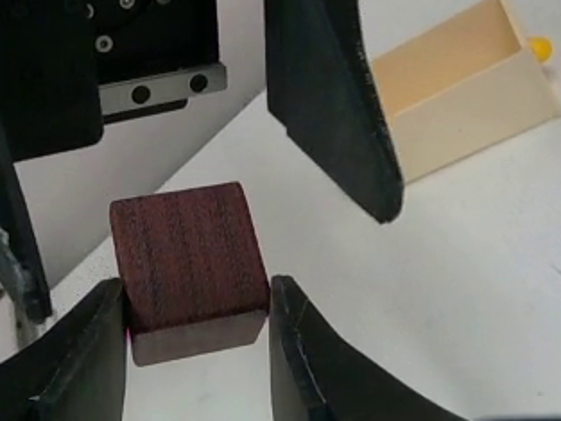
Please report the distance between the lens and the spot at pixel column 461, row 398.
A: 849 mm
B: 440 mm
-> B
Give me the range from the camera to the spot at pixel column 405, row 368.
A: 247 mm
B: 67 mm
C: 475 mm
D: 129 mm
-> C
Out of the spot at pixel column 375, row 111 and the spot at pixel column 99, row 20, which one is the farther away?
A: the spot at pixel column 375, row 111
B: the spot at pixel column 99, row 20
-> B
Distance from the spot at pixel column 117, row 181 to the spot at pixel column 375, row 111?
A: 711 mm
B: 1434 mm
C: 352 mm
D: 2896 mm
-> A
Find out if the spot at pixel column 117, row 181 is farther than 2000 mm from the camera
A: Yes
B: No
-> B
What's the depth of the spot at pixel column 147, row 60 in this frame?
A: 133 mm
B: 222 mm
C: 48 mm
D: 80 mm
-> B
